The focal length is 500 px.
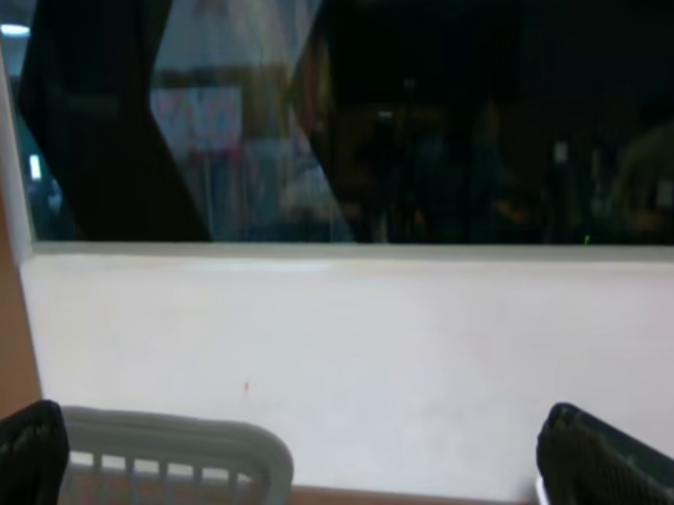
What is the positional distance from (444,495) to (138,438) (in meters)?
0.492

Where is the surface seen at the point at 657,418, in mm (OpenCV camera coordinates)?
(427, 223, 694)

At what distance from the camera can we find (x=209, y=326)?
72.3 centimetres

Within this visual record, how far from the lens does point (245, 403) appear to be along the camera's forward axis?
0.746m

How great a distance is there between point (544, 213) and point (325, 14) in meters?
0.382

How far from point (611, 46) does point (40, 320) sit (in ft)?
2.871

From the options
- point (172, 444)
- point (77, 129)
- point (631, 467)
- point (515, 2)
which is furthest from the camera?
point (77, 129)

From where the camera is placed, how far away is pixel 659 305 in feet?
2.147

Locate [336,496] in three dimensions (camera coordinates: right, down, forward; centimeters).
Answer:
(-0.3, 37.0, 75.0)

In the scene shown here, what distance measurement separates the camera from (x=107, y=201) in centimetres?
72.9

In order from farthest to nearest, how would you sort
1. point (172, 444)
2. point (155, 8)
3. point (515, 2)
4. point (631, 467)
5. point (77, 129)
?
point (77, 129) → point (155, 8) → point (515, 2) → point (172, 444) → point (631, 467)

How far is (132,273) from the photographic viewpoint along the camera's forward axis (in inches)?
28.11

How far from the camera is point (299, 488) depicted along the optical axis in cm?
76.3

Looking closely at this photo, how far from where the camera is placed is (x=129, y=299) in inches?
28.50

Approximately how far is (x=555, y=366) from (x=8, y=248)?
0.788 meters

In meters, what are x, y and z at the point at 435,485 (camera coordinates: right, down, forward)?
(0.145, 0.347, 0.746)

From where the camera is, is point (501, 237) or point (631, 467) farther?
point (501, 237)

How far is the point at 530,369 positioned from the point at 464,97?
371 mm

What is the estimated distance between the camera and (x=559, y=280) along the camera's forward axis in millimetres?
656

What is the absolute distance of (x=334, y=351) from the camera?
2.333 ft

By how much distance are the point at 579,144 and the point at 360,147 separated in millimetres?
273

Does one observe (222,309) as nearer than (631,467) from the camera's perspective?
No
